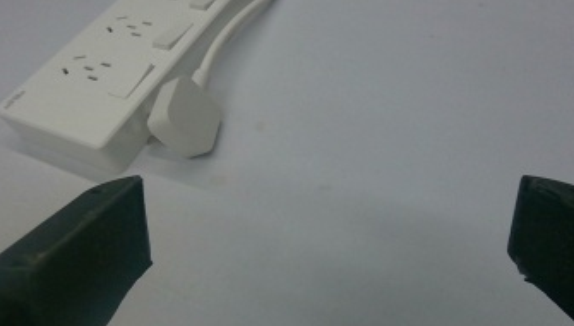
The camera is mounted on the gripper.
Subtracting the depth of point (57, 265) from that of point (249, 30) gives 220 millimetres.
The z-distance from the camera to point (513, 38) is 245 millimetres.
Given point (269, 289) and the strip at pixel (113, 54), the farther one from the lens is the strip at pixel (113, 54).
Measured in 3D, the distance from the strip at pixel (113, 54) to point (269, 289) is 180 millimetres.
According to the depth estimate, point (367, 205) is 187 millimetres from the camera.
